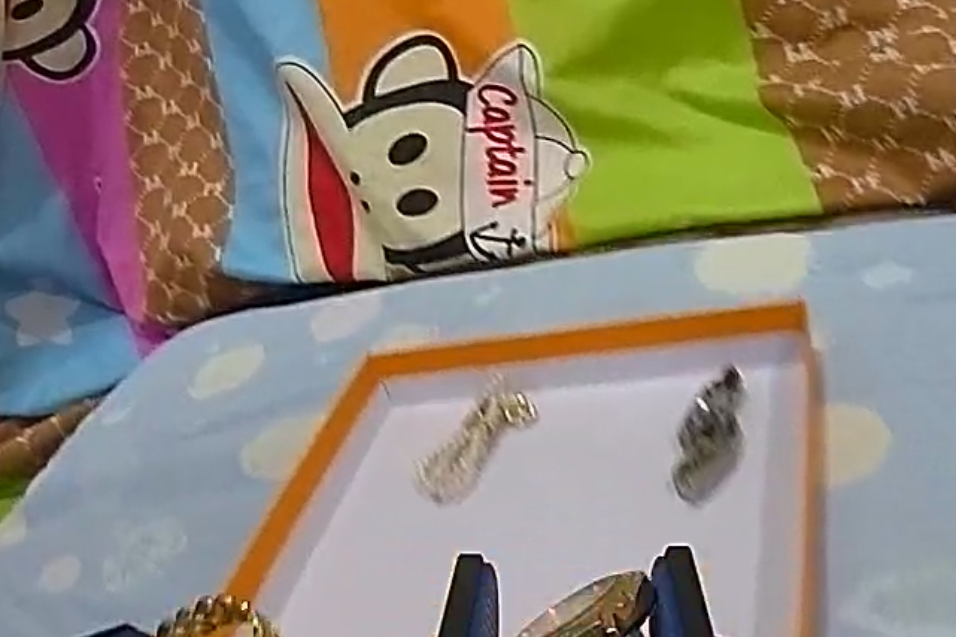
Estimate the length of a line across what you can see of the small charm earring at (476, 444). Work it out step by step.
Physical size ≈ 6.4 cm
Endpoints: (426, 498), (524, 393)
Apparent size = √((524 − 426)² + (498 − 393)²) = 144 px
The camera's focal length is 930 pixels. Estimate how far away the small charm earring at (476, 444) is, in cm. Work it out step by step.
Distance from the camera = focal length × physical size ÷ apparent size = 930 × 6.4 ÷ 144 = 41.3 cm
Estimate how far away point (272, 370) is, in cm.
51.5
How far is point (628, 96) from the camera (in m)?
0.58
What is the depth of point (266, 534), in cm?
34.8
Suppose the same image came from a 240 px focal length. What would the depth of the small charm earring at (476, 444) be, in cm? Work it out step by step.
Distance from the camera = focal length × physical size ÷ apparent size = 240 × 6.4 ÷ 144 = 10.7 cm
